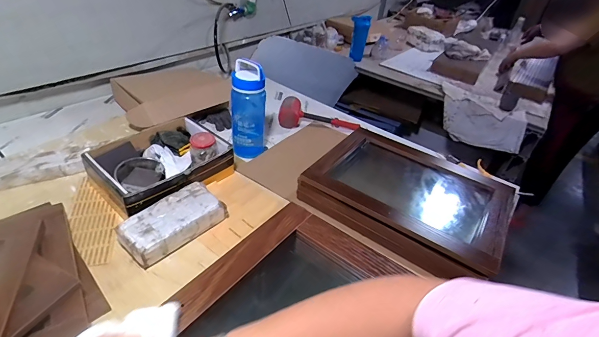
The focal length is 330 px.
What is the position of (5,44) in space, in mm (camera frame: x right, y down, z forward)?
(-904, -380, 1006)

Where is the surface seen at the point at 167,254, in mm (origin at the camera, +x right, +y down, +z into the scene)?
(-277, 179, 687)

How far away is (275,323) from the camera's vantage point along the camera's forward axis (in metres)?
0.31

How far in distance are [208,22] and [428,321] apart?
1.54 m

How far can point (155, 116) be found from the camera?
102.4 cm

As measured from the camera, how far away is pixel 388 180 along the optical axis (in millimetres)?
917

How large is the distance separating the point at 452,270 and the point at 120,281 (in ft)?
2.26

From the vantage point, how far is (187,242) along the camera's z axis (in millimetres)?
721

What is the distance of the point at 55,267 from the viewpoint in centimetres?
59.2

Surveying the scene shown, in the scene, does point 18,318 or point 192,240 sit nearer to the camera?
point 18,318

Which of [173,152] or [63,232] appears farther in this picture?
[173,152]

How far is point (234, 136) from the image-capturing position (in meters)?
1.03

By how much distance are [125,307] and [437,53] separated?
2334 mm

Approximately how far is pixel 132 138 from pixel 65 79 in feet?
1.57

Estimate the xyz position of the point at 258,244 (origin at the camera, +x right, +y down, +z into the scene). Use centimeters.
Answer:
(-6.0, 11.1, 47.6)

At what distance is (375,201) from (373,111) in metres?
1.48

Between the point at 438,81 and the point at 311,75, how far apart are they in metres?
0.74

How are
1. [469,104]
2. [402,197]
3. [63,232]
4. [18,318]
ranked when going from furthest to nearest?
[469,104]
[402,197]
[63,232]
[18,318]

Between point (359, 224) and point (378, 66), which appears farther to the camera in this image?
point (378, 66)

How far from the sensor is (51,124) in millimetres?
1106

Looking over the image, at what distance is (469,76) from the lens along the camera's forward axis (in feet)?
6.31

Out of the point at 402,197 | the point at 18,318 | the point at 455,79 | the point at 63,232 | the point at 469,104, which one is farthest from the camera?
the point at 455,79

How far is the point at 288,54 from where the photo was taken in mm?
1706
